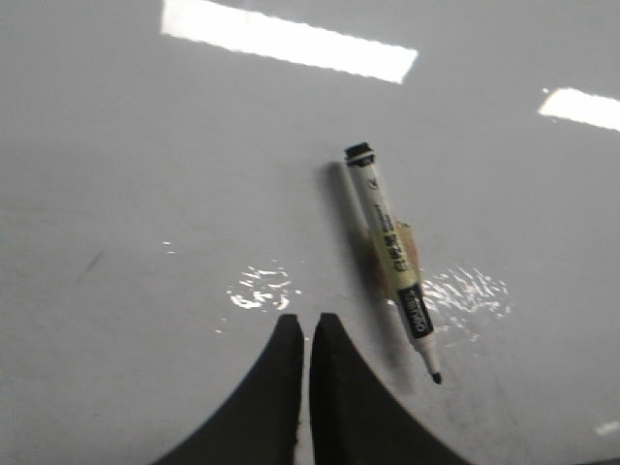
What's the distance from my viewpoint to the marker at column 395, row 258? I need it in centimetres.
24.6
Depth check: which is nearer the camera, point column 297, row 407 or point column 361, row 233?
point column 297, row 407
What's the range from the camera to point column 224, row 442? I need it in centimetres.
6.5
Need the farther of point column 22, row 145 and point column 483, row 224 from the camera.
point column 483, row 224
